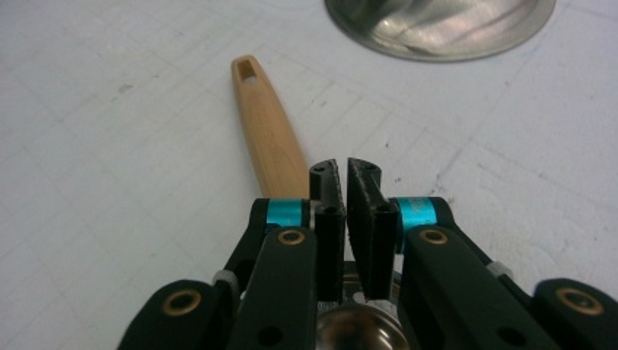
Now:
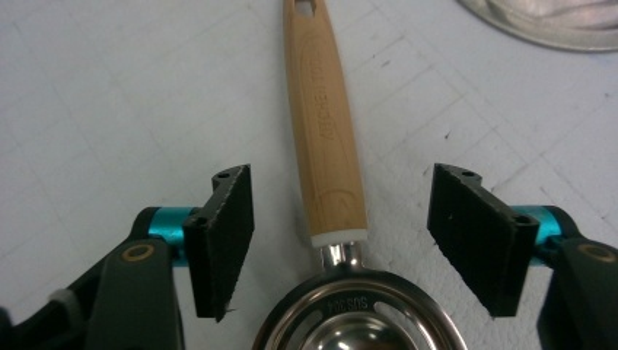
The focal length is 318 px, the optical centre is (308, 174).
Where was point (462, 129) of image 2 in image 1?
[398, 135]
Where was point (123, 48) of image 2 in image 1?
[111, 144]
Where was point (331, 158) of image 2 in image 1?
[286, 177]
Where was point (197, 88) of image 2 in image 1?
[173, 158]
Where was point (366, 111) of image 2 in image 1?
[315, 142]
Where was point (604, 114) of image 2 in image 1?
[510, 97]
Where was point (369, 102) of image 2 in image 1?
[316, 135]
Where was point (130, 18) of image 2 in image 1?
[115, 121]
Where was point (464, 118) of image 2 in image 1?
[397, 128]
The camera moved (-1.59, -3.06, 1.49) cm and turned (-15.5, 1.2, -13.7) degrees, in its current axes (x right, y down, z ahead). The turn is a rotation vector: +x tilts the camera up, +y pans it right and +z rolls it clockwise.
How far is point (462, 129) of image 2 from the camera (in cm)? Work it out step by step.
Match in image 1: (398, 135)
Lens distortion: small
With the camera's turn undone = (398, 135) rotated by (15.5, -1.2, 13.7) degrees = (414, 68)
Parallax in y = 68 - 129 = -61 px
Pixels from centre = 68 - 174 = -106 px
Depth = (focal length * move down - pixels from centre * move ahead) / parallax = (318 * (-3.06) - (-106) * 1.49) / (-61) = (-973.08 - (-157.94)) / (-61) = -815.14 / (-61) = 13.4 cm
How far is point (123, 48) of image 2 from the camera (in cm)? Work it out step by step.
Match in image 1: (111, 144)
Lens distortion: small
With the camera's turn undone = (111, 144) rotated by (15.5, -1.2, 13.7) degrees = (109, -1)
Parallax in y = -1 - 48 = -49 px
Pixels from centre = -1 - 174 = -175 px
Depth = (focal length * move down - pixels from centre * move ahead) / parallax = (318 * (-3.06) - (-175) * 1.49) / (-49) = (-973.08 - (-260.75)) / (-49) = -712.33 / (-49) = 14.5 cm
